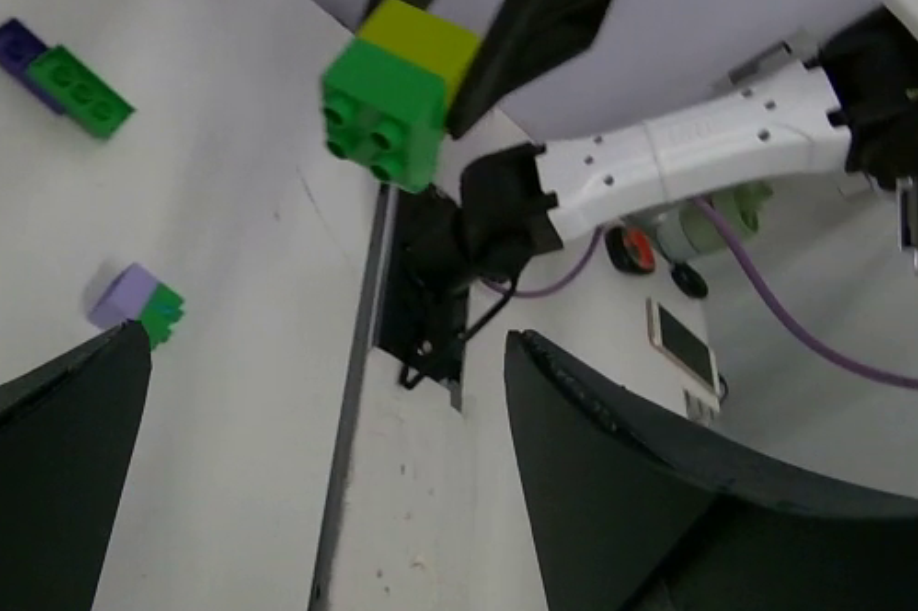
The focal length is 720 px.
Tell the distance of the fingers tips to the purple brick near (124, 300).

29.1 centimeters

Need the left-right offset of the green brick near (67, 80) wrt the fingertips.

18.1 centimeters to the left

Would the gripper still be short of the green brick near (67, 80) after advancing 20 centimeters in the direction it points? Return a boolean.

True

